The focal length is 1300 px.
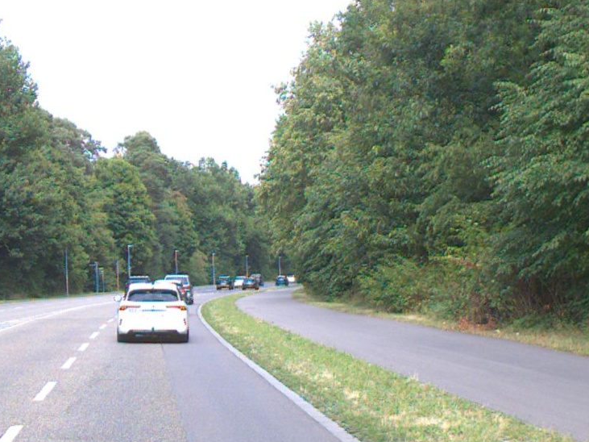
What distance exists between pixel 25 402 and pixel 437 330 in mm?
18008

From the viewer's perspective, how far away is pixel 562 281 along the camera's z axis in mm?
31885

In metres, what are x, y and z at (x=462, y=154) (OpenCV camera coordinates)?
(5.35, -2.01, 42.40)

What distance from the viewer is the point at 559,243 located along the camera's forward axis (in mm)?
28055

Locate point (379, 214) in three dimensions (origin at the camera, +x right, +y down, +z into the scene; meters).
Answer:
(3.07, -0.23, 47.87)

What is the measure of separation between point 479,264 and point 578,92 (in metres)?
6.72

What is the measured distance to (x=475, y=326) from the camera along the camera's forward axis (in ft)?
106

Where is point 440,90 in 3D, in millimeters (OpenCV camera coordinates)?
(5272, -4492, 48401)

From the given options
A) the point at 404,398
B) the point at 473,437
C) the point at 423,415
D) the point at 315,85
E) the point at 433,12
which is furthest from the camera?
the point at 315,85

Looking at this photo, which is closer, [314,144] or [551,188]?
[551,188]

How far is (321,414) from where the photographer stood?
1481 centimetres

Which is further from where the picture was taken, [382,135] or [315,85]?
[315,85]

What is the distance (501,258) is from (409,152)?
1534 centimetres

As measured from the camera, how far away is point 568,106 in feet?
94.0

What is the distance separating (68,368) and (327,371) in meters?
4.59

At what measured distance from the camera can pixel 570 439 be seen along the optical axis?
1197 centimetres

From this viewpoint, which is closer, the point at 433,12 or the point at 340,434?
the point at 340,434

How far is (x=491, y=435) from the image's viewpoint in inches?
481

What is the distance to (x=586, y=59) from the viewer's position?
28278mm

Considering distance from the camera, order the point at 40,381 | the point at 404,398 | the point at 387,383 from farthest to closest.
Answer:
the point at 40,381
the point at 387,383
the point at 404,398

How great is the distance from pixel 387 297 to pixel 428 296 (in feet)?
13.9

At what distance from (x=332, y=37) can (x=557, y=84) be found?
51.3 m

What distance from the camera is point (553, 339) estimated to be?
86.6 ft
